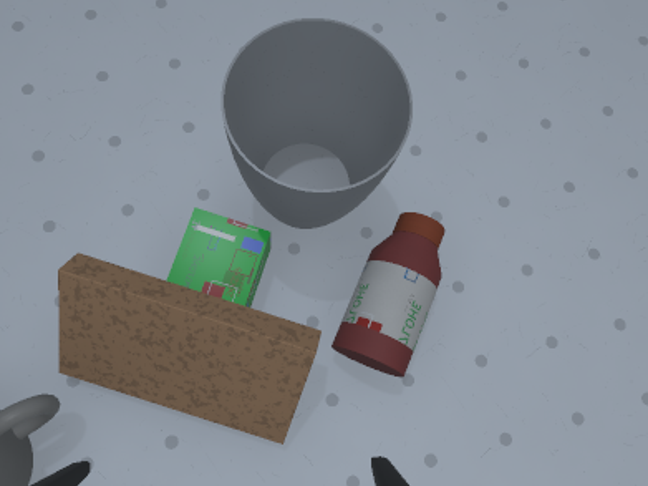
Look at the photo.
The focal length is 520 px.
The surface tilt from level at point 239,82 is 87 deg.
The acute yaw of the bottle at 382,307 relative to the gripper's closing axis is 66 deg.
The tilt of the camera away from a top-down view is 17 deg.
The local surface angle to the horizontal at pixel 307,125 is 76 deg.
